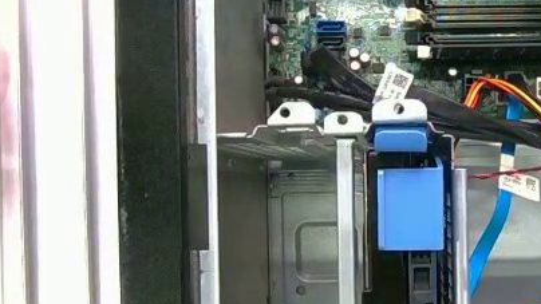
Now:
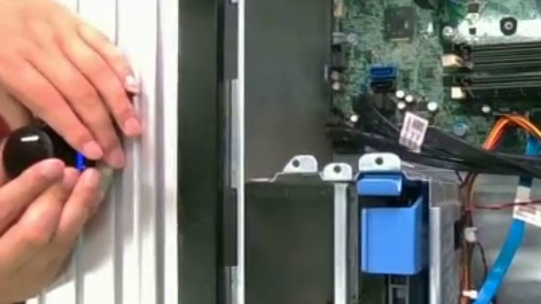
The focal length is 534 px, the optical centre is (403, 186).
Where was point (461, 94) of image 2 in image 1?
[428, 53]
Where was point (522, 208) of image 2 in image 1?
[508, 177]
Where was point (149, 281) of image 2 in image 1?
[15, 289]
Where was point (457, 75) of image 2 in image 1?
[421, 33]
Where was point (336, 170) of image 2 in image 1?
[341, 121]
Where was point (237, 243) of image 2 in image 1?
[208, 216]
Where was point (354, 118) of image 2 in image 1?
[299, 79]
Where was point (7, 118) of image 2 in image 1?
out of view
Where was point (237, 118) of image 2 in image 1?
[205, 48]
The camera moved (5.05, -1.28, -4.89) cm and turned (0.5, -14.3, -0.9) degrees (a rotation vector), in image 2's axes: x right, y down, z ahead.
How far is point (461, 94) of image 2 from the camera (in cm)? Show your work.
Match in image 1: (428, 53)
Lens distortion: small
Without the rotation = (428, 53) rotated by (-0.5, 14.3, 0.9) degrees = (568, 54)
Shift in x = 568 - 461 = 107 px
Pixels from centre = 568 - 403 = 165 px
Depth = (focal length * move right - pixels from centre * move ahead) / shift = (534 * 5.05 - 165 * (-4.89)) / 107 = (2696.7 - (-806.85)) / 107 = 3503.55 / 107 = 32.7 cm
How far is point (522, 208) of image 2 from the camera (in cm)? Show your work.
Match in image 1: (508, 177)
Lens distortion: small
Without the rotation = (508, 177) rotated by (-0.5, 14.3, 0.9) degrees = (657, 184)
Shift in x = 657 - 522 = 135 px
Pixels from centre = 657 - 403 = 254 px
Depth = (focal length * move right - pixels from centre * move ahead) / shift = (534 * 5.05 - 254 * (-4.89)) / 135 = (2696.7 - (-1242.06)) / 135 = 3938.76 / 135 = 29.2 cm
